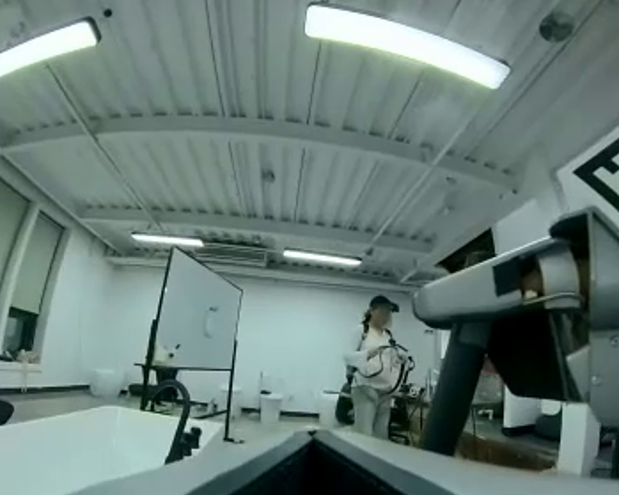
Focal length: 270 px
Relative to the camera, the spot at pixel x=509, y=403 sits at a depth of 2.2m.
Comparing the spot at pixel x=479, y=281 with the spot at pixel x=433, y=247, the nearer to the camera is the spot at pixel x=479, y=281.
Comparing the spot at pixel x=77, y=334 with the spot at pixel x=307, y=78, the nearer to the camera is the spot at pixel x=307, y=78.
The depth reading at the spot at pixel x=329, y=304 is 5.0m.
